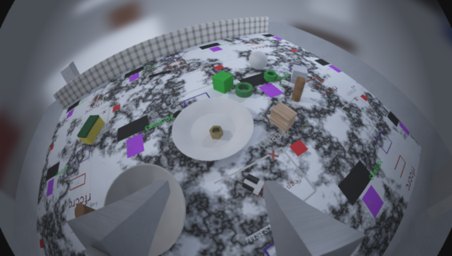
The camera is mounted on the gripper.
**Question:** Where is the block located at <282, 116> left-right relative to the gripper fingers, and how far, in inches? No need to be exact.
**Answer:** right by 5

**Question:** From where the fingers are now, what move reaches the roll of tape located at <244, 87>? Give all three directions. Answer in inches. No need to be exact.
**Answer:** right by 2 / up by 3 / forward by 14

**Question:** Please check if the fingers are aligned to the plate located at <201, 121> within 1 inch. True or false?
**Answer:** false

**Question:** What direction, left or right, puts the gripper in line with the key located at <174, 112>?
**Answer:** left

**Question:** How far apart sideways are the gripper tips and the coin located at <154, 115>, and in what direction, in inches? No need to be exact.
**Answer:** left by 7

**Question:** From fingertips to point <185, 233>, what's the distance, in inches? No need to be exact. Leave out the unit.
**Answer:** 7

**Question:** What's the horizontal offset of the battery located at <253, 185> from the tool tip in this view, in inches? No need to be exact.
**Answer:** right by 2

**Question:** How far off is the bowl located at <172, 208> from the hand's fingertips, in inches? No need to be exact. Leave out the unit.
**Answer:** 7

